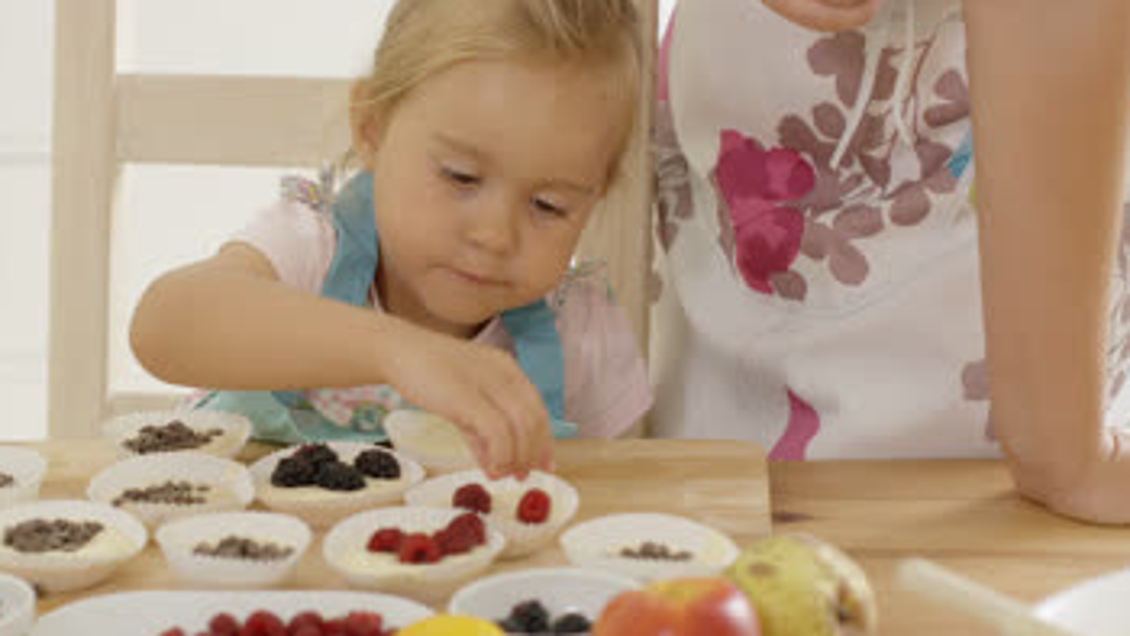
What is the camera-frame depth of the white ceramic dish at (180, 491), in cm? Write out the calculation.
Opposite edges: (94, 500), (246, 466)
Actual span across the line of sight ~ 11.4 cm
Span in pixels = sqrt((246 - 94)**2 + (500 - 466)**2) = 156 px
Focal length ~ 1630 px
Depth = focal length * actual span / span in pixels = 1630 * 11.4 / 156 = 119.1 cm
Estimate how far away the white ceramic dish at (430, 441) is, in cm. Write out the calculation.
Opposite edges: (391, 412), (469, 469)
Actual span across the line of sight ~ 7.7 cm
Span in pixels = sqrt((469 - 391)**2 + (469 - 412)**2) = 97 px
Depth = focal length * actual span / span in pixels = 1630 * 7.7 / 97 = 129.4 cm
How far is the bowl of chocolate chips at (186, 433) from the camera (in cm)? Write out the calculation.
Opposite edges: (102, 431), (251, 435)
Actual span across the line of sight ~ 11.7 cm
Span in pixels = sqrt((251 - 102)**2 + (435 - 431)**2) = 149 px
Depth = focal length * actual span / span in pixels = 1630 * 11.7 / 149 = 128.0 cm
